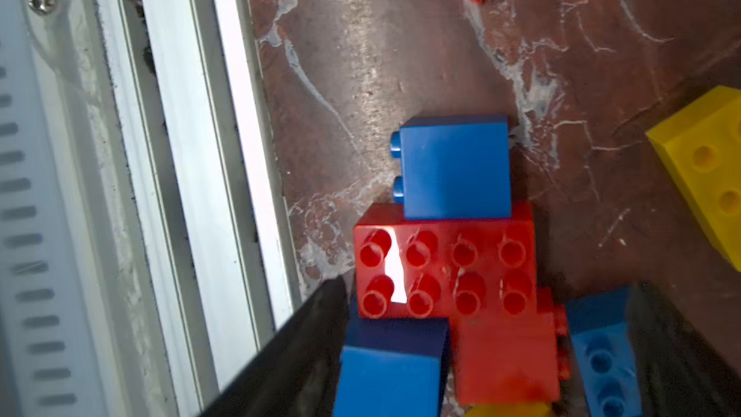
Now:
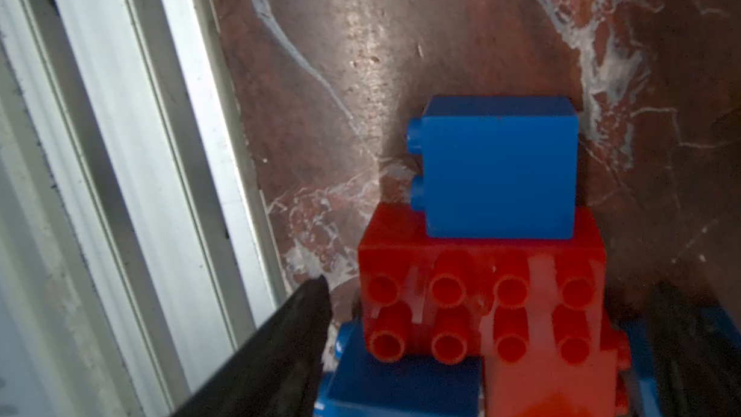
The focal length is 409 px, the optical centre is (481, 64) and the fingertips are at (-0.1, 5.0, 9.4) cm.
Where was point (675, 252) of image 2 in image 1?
[601, 237]
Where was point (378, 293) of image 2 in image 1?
[367, 260]
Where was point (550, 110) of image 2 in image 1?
[488, 119]
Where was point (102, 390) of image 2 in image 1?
[147, 375]
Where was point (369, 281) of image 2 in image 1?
[360, 252]
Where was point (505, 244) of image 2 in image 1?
[461, 222]
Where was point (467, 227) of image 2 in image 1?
[433, 210]
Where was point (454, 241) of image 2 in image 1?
[423, 221]
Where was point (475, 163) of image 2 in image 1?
[437, 159]
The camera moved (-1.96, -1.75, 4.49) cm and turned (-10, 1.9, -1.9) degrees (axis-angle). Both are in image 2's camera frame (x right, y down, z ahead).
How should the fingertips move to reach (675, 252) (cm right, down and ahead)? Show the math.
In image 1: (601, 237)
Lens distortion: small
Corrected for the turn = (601, 237) rotated by (10, -1.9, 1.9) degrees = (576, 160)
Parallax in x = 576 - 675 = -99 px
Pixels from centre = 576 - 481 = 95 px
Depth = (focal length · move right - pixels from centre · move ahead) / parallax = (409 · (-1.96) - 95 · 4.49) / (-99) = (-801.64 - 426.55) / (-99) = -1228.19 / (-99) = 12.4 cm
Right of the camera ≈ 5.9 cm
Down from the camera ≈ 5.3 cm
From the fingertips = (right, down, depth) - fingertips = (5.9, 5.3, 12.4) - (-0.1, 5.0, 9.4) = (6.0, 0.3, 3.0) cm
Would the fingertips close on that exact spot? no
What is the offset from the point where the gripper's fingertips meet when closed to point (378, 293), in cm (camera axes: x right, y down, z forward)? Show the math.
In image 1: (367, 260)
Lens distortion: small
Corrected for the turn = (367, 260) rotated by (10, -1.9, 1.9) degrees = (355, 176)
Parallax in y = 176 - 293 = -117 px
Pixels from centre = 176 - 64 = 112 px
Depth = (focal length · move down - pixels from centre · move ahead) / parallax = (409 · (-1.75) - 112 · 4.49) / (-117) = (-715.75 - 502.88) / (-117) = -1218.63 / (-117) = 10.4 cm
Right of the camera ≈ -2.6 cm
Down from the camera ≈ 5.5 cm
From the fingertips = (right, down, depth) - fingertips = (-2.6, 5.5, 10.4) - (-0.1, 5.0, 9.4) = (-2.5, 0.5, 1.0) cm
Would the fingertips close on that exact spot? maybe
